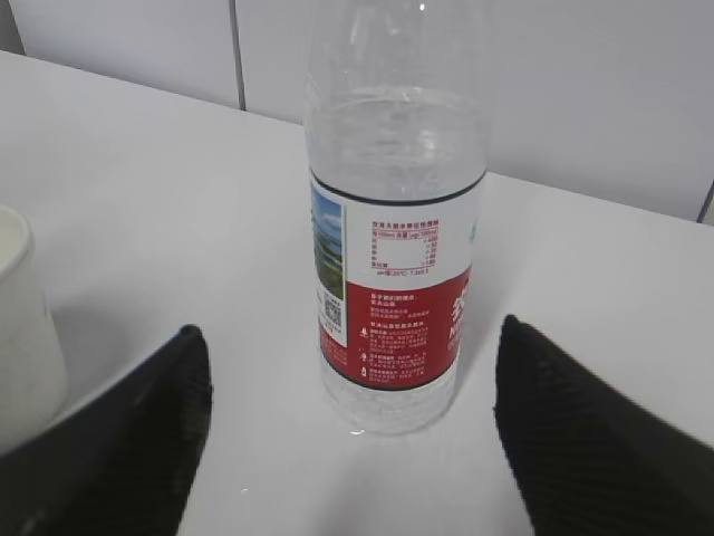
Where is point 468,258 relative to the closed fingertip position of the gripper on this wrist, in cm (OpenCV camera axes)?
(4.4, -2.1, 9.2)

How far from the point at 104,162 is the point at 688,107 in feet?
1.525

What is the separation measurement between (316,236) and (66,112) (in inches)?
18.93

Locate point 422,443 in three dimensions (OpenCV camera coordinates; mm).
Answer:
(29, 90, 252)

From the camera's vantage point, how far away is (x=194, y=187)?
445 millimetres

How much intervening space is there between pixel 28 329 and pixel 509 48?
0.373 meters

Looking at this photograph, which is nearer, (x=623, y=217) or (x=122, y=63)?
(x=623, y=217)

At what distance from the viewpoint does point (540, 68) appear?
16.69 inches

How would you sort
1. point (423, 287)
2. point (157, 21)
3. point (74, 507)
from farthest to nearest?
point (157, 21) > point (423, 287) > point (74, 507)

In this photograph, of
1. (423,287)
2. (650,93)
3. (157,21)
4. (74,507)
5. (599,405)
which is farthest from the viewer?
(157,21)

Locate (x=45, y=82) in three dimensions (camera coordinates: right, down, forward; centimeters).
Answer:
(-36.9, -19.5, 64.8)

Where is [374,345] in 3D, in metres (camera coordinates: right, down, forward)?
(0.006, 0.040, 0.221)

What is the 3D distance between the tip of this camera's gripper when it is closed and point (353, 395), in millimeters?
130

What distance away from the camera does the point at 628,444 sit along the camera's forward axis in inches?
2.93

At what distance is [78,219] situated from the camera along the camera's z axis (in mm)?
408

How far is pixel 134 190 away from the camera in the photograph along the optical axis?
0.441 metres

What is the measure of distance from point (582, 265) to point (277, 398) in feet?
0.707

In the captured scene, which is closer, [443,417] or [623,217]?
[443,417]

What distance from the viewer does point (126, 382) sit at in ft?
0.306

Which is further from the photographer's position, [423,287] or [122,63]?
[122,63]

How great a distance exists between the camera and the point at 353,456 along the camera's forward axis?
0.810 ft

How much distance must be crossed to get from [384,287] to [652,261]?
0.796 ft

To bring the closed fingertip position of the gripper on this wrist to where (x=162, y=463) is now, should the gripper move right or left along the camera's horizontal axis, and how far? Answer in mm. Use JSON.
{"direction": "left", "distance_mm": 32}

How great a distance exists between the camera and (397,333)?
21.6 centimetres

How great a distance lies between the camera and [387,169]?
7.08 inches

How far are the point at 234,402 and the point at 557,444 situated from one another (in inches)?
8.20

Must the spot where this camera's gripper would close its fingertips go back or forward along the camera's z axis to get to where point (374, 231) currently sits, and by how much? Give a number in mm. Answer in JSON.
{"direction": "forward", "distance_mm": 69}
